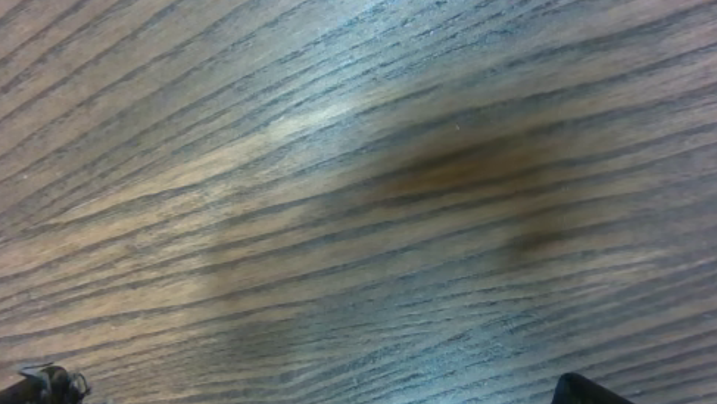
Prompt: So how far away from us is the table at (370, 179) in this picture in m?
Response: 0.134 metres

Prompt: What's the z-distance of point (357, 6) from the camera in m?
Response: 0.126 metres

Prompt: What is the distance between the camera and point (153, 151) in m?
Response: 0.141 metres

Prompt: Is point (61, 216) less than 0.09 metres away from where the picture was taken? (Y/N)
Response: N

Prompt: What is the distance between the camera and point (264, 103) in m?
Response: 0.134 metres

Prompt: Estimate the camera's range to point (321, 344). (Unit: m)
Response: 0.146 metres

